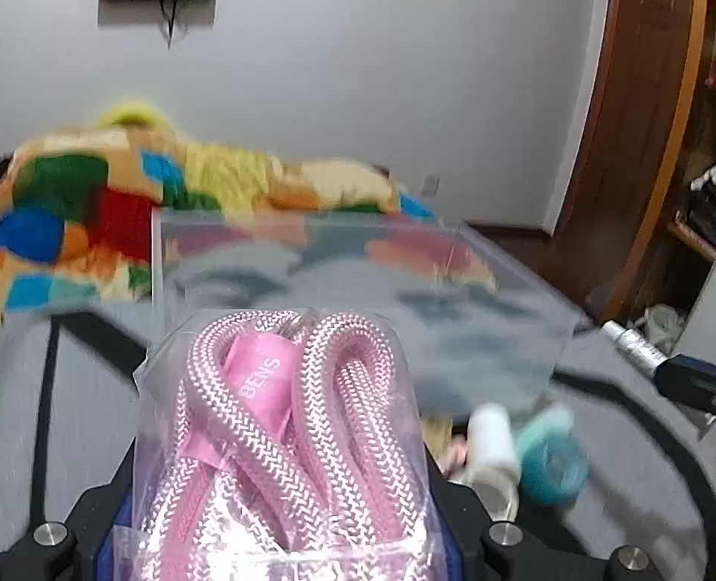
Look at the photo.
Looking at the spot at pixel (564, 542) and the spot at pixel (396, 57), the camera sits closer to the spot at pixel (564, 542).
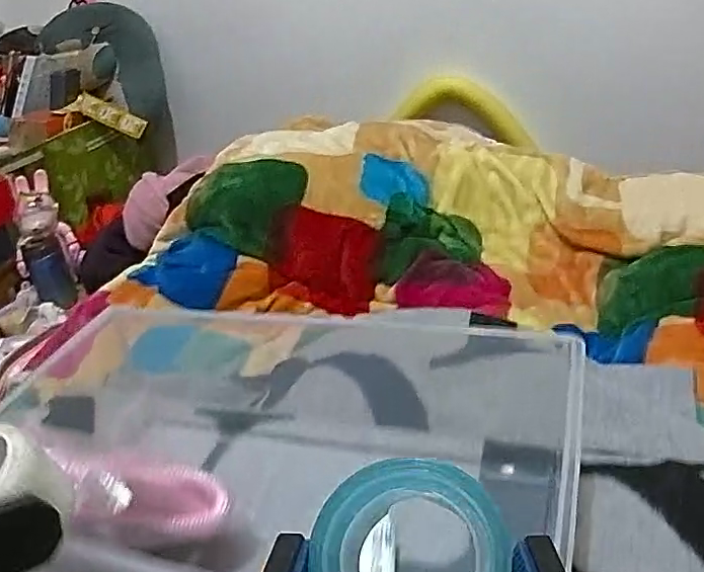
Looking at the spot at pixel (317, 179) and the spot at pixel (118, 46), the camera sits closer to the spot at pixel (317, 179).
